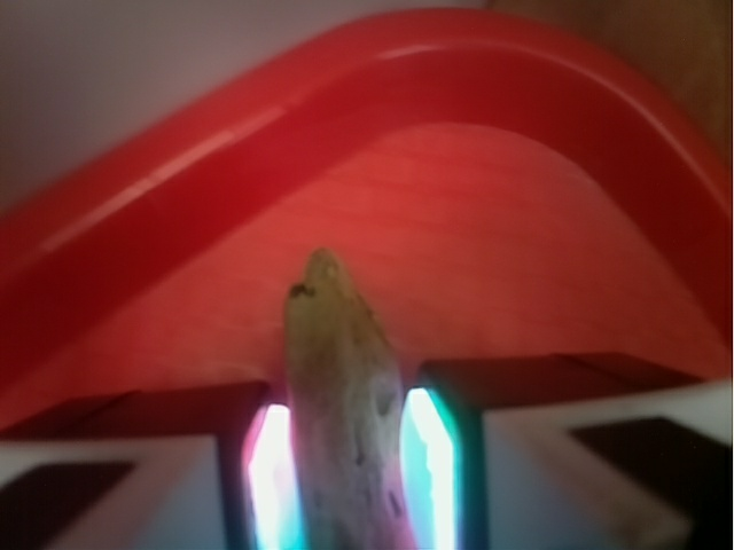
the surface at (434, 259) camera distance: 3.0 in
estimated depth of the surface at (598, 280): 3.0 in
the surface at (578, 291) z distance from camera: 3.0 in
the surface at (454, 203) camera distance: 3.1 in
